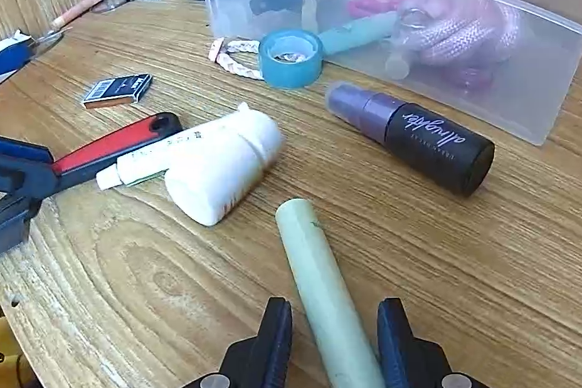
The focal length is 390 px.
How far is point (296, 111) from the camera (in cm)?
20.8
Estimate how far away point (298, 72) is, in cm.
21.4
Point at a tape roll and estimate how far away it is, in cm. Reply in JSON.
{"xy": [291, 56], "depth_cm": 22.5}
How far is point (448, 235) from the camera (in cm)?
15.2
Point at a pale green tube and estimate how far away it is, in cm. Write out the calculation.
Pixel: (343, 344)
Edges: (320, 354), (365, 336)
Size in the image = √((365 - 320)² + (354 - 336)²) = 48 px
True size ≈ 1.4 cm
Depth = focal length · true size / size in the image = 390 · 1.4 / 48 = 11.4 cm
